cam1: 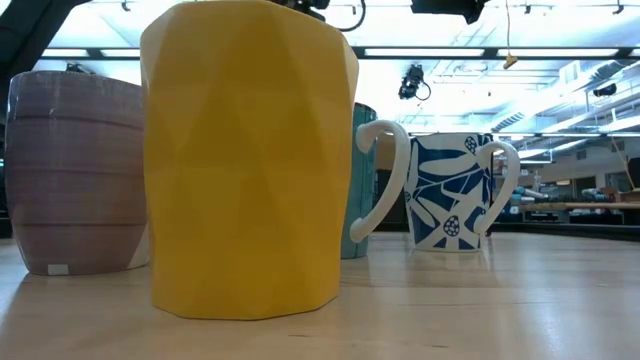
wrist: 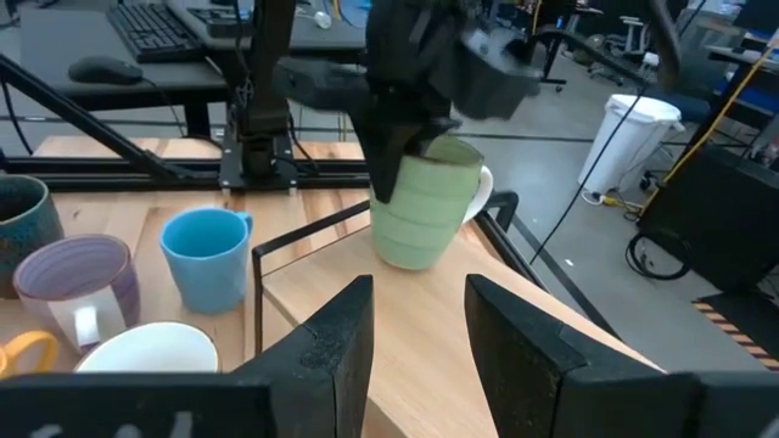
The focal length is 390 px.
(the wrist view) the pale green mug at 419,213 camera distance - 31.3 centimeters.
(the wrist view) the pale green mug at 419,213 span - 12.3 centimeters.
